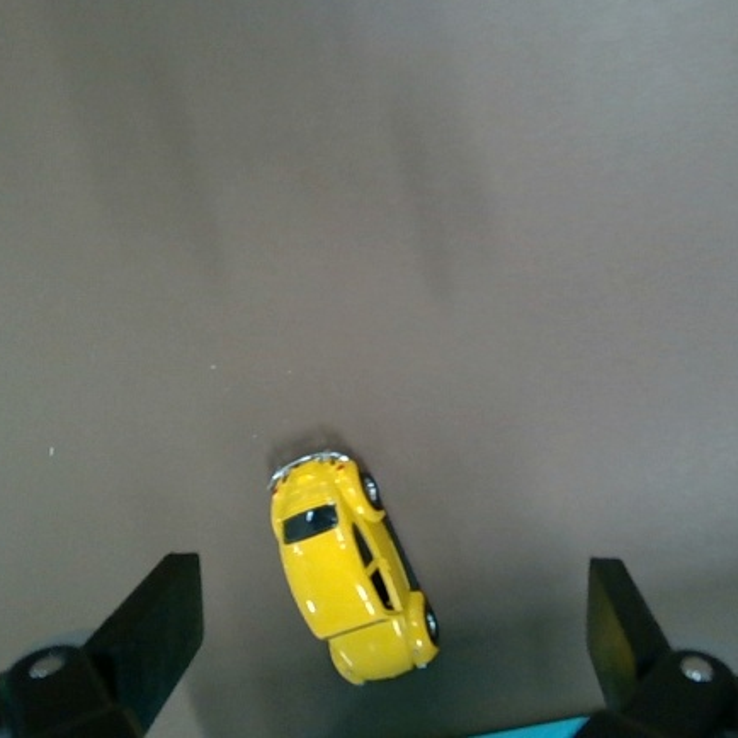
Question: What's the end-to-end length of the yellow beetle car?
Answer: 4.1in.

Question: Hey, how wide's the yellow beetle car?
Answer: 1.9in.

